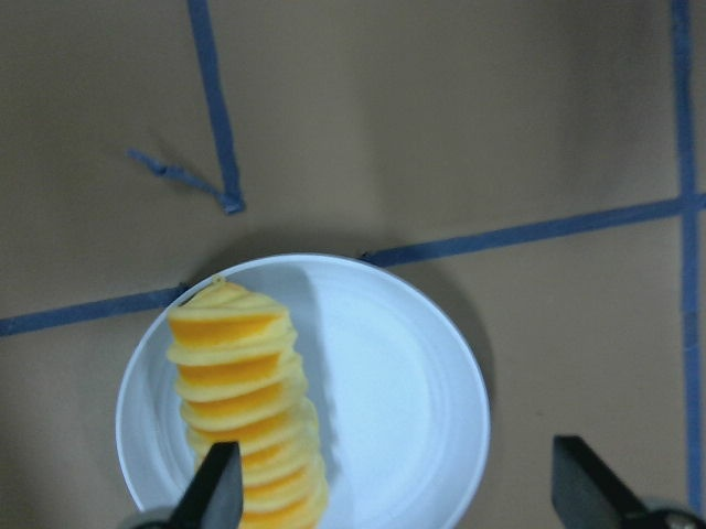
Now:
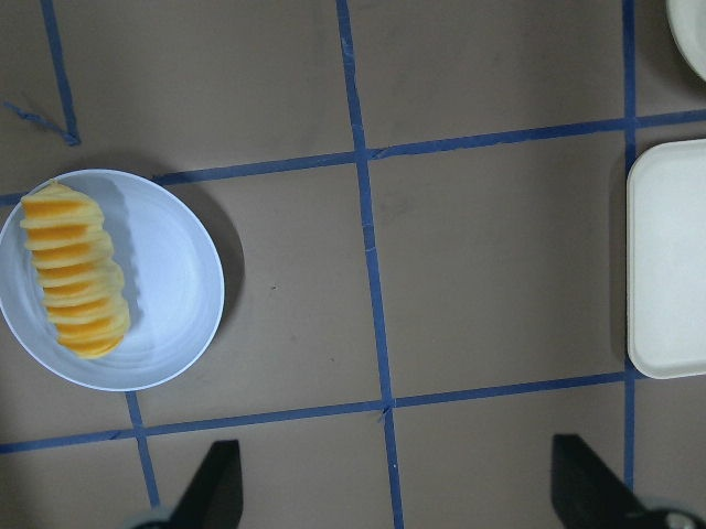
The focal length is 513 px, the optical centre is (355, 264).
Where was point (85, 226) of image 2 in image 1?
[276, 354]
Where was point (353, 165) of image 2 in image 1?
[676, 219]
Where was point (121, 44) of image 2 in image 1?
[314, 46]
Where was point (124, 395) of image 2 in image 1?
out of view
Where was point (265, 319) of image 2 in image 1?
[525, 460]
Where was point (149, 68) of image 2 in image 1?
[358, 83]
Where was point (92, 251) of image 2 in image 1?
[284, 393]
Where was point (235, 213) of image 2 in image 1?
[487, 304]
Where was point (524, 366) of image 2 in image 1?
out of view
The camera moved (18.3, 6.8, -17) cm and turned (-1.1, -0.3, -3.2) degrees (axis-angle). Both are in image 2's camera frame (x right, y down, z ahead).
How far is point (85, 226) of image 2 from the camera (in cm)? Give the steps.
In image 1: (276, 354)
Lens distortion: small
Corrected for the turn = (276, 354) rotated by (1.1, 0.3, 3.2) degrees = (274, 339)
Parallax in x = 274 - 85 = 189 px
Pixels from centre = 274 - 355 = -81 px
Depth = (focal length × move right - pixels from centre × move ahead) / parallax = (513 × 18.3 - (-81) × (-17)) / 189 = (9387.9 - 1377) / 189 = 8010.9 / 189 = 42.4 cm
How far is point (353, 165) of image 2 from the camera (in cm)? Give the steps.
In image 1: (676, 219)
Lens distortion: small
Corrected for the turn = (676, 219) rotated by (1.1, 0.3, 3.2) degrees = (683, 227)
Parallax in x = 683 - 353 = 330 px
Pixels from centre = 683 - 355 = 328 px
Depth = (focal length × move right - pixels from centre × move ahead) / parallax = (513 × 18.3 - 328 × (-17)) / 330 = (9387.9 - (-5576)) / 330 = 14963.9 / 330 = 45.3 cm
